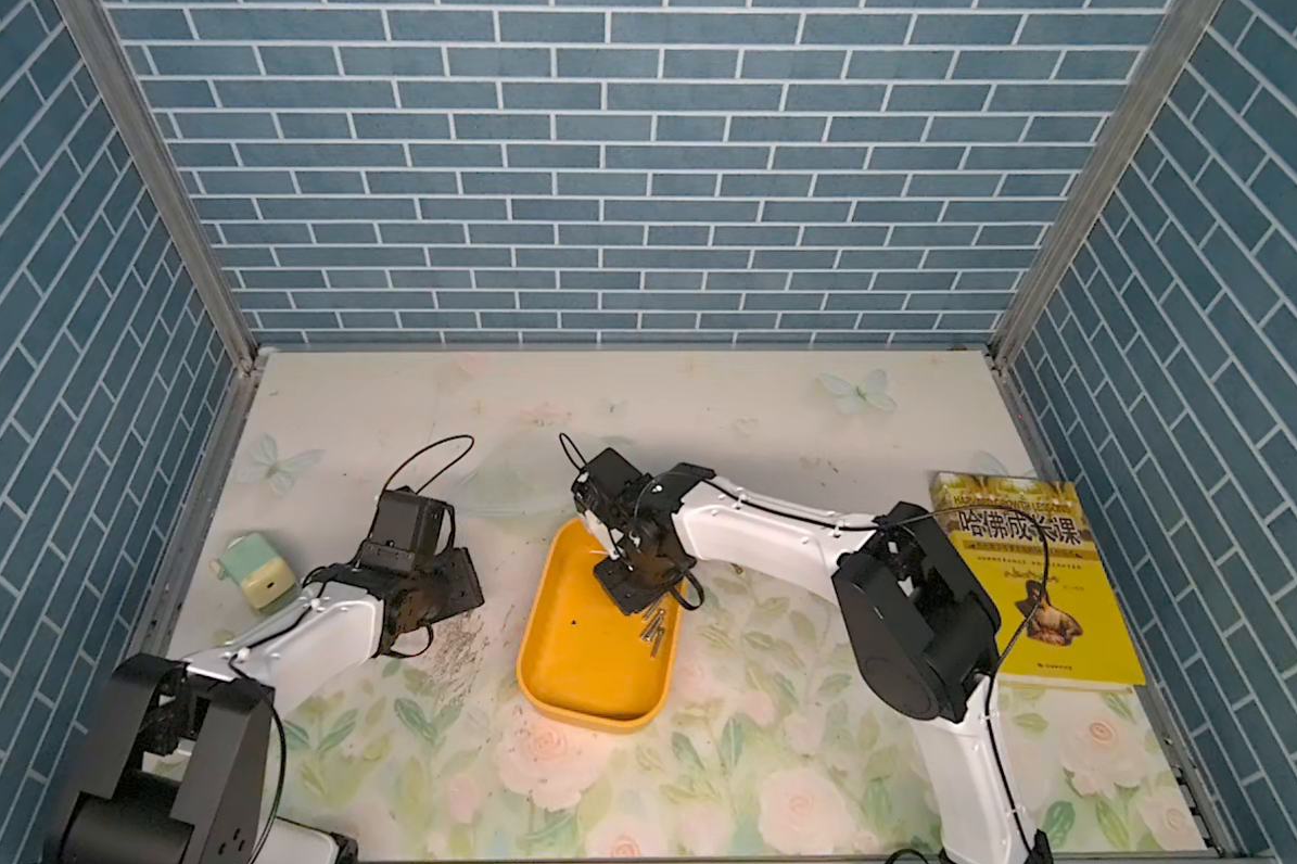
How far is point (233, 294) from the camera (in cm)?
118.1
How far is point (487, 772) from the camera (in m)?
0.839
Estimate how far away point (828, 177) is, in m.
1.045
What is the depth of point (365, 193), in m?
1.061
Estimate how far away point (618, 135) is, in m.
0.995
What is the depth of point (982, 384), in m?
1.213
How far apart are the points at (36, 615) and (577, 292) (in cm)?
76.6
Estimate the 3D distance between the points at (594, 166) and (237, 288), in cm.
56.7
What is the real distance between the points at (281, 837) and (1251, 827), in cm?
93.4
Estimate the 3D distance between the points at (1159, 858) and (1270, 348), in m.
0.522
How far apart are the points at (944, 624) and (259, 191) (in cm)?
95.8
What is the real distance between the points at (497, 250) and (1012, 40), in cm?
68.1
